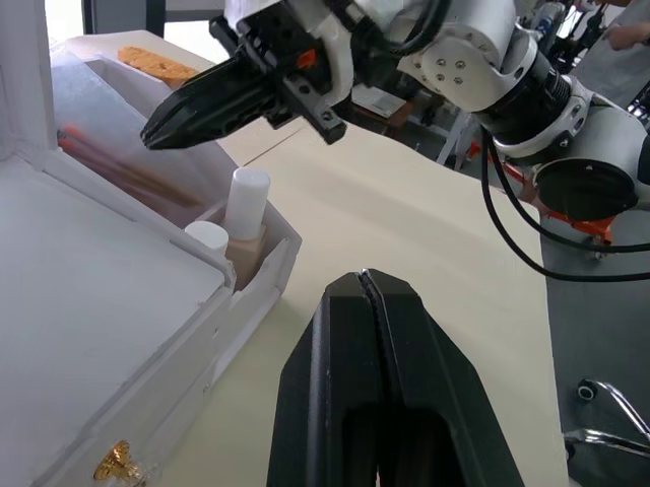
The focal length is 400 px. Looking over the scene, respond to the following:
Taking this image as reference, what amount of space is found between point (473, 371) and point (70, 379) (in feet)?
0.408

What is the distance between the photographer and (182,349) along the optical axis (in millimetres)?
157

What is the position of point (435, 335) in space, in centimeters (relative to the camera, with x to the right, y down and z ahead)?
(1.9, 1.6, 6.9)

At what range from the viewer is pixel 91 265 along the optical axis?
0.538 ft

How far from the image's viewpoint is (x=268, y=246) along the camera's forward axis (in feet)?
0.990

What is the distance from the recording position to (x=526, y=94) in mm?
259

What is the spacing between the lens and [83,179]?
19.2 cm

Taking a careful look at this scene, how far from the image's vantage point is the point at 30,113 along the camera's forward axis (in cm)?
18.1

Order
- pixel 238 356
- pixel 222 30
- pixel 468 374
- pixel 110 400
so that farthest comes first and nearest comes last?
pixel 238 356 → pixel 222 30 → pixel 110 400 → pixel 468 374

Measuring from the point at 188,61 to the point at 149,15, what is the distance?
352mm

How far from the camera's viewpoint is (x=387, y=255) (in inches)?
16.85

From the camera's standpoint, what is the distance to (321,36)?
0.208 m

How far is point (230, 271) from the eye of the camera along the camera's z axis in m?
0.187

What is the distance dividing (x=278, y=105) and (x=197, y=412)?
0.184 metres

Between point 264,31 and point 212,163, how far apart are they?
0.108 meters

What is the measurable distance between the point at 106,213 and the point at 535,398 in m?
0.346

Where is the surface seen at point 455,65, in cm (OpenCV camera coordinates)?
(8.2, -11.1, 24.9)

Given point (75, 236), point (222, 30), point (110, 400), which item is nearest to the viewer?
point (110, 400)

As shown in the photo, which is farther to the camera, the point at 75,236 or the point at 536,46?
the point at 536,46

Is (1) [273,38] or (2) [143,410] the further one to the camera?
(1) [273,38]

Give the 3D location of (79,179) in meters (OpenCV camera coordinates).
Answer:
(-0.119, -0.031, 0.192)

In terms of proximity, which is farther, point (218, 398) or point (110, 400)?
point (218, 398)

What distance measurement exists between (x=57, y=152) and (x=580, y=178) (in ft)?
1.062
